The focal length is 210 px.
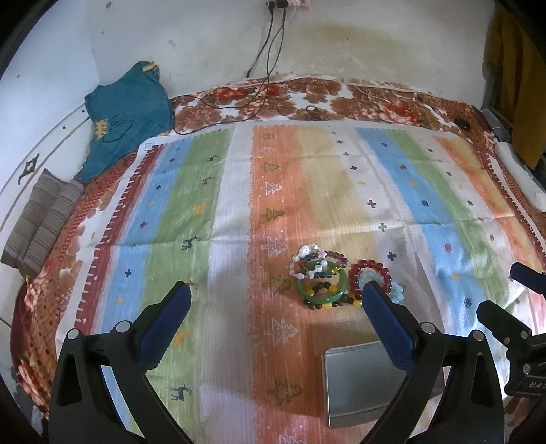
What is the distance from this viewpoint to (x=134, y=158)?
0.554 meters

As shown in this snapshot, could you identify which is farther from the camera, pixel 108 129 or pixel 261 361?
pixel 108 129

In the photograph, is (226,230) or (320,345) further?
(226,230)

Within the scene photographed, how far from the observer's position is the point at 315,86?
0.704m

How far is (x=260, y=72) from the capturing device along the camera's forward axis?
72.8 cm

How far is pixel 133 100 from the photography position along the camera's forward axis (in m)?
0.612

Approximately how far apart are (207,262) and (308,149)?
1.178 ft

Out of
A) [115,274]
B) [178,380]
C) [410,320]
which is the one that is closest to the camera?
[410,320]

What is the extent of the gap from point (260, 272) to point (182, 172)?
33.3 centimetres

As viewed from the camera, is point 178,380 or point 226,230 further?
point 226,230

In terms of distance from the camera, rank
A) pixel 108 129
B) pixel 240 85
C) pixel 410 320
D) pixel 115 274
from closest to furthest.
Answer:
pixel 410 320, pixel 115 274, pixel 108 129, pixel 240 85

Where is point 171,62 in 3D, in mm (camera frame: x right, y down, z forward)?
(-473, -734, 641)

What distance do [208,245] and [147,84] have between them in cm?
86.6

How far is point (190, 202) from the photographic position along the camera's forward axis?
0.402 m

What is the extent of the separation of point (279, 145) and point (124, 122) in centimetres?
61.3

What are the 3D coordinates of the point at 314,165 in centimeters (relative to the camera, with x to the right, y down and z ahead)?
(8.4, -13.5, 45.5)

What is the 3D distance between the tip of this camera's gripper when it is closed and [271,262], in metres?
0.188

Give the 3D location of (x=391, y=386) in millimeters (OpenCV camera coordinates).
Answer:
(151, 212, 182)

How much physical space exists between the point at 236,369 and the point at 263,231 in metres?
0.221

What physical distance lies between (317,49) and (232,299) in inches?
36.87

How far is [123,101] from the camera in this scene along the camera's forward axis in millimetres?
599

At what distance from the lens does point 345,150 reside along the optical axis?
0.493m

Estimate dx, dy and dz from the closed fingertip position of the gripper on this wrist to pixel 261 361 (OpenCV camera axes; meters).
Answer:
(-0.019, 0.135, 0.091)

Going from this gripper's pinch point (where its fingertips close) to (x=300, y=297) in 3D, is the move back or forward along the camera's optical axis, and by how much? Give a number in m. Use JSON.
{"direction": "forward", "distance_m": 0.151}

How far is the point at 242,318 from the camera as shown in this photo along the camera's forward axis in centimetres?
26.0

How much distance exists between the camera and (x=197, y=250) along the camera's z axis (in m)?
0.329

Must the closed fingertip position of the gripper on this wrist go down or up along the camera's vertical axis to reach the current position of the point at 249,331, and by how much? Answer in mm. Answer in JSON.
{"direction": "down", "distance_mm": 104}
